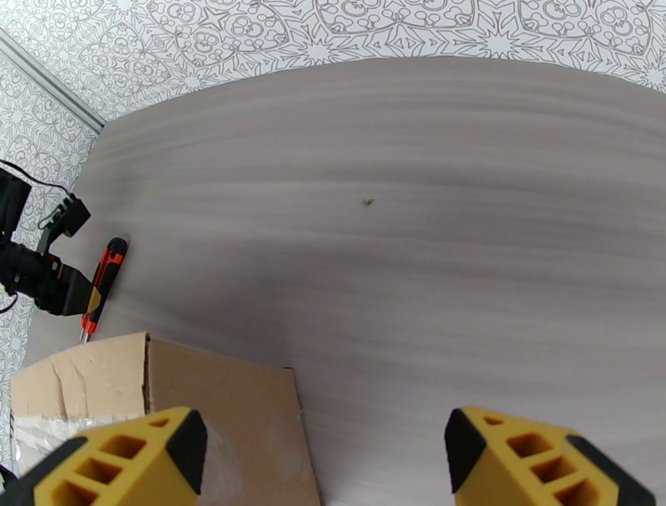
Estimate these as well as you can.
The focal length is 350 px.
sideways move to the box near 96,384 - left by 12.5 cm
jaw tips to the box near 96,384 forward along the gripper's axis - 3.8 cm
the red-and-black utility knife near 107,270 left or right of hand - left
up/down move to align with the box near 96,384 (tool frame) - down by 4.1 cm
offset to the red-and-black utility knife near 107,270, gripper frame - left by 30.1 cm / down by 11.6 cm / forward by 28.9 cm
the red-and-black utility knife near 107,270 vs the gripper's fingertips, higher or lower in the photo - higher
